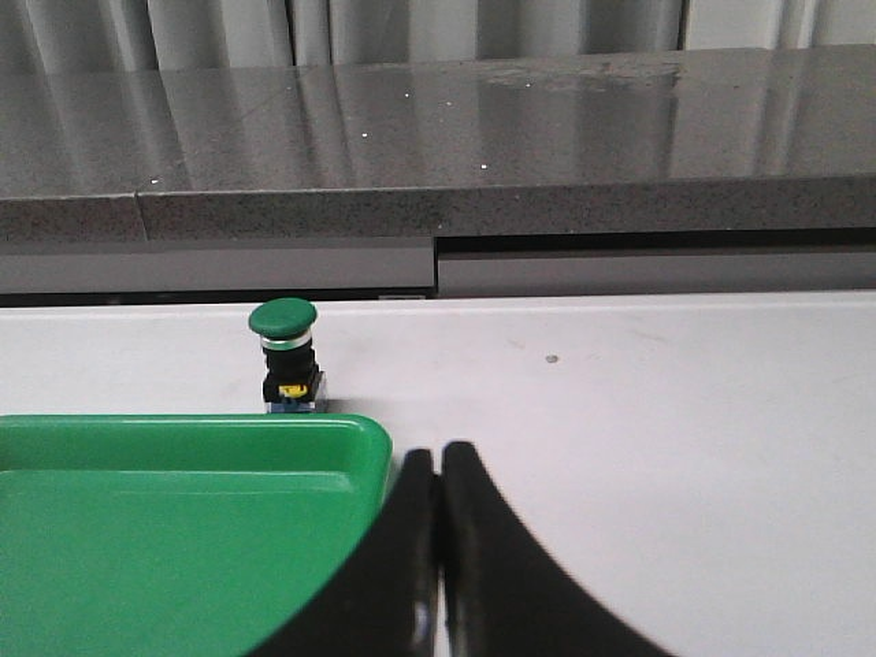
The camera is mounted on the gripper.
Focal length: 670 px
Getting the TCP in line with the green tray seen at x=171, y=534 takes 13.6 cm left and 15.3 cm down.
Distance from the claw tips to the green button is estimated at 27.7 cm.
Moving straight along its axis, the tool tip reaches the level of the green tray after 18.1 cm.
